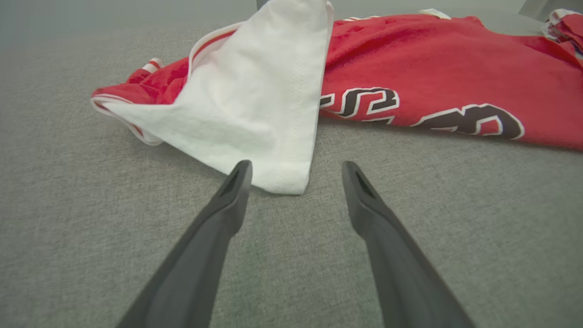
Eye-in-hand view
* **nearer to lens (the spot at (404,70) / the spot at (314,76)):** the spot at (314,76)
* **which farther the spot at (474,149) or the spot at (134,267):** the spot at (474,149)
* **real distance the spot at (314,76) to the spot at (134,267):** 14.2 cm
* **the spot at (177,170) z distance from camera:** 14.1 cm
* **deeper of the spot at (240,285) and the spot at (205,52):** the spot at (205,52)
